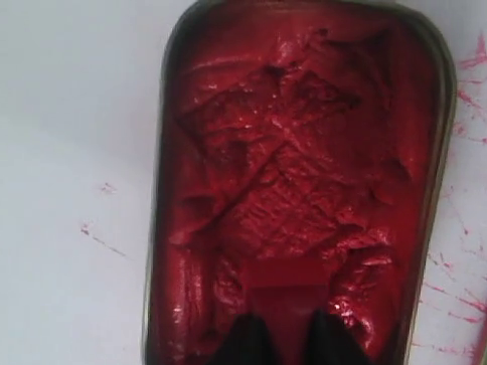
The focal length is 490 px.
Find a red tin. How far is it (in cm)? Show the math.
Position in the image: (154, 252)
Edge pixels: (155, 193), (434, 215)
Span in the image = sqrt((434 - 155)^2 + (215 - 193)^2) = 280 px
Physical span ≈ 9.1 cm
Distance = focal length * physical span / span in the image = 490 * 9.1 / 280 = 15.9 cm
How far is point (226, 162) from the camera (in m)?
0.156
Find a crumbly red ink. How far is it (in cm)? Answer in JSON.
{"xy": [293, 162], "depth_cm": 15.9}
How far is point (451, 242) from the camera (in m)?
0.173
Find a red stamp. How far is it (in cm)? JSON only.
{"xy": [285, 300], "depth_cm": 11.6}
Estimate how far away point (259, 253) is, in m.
0.165
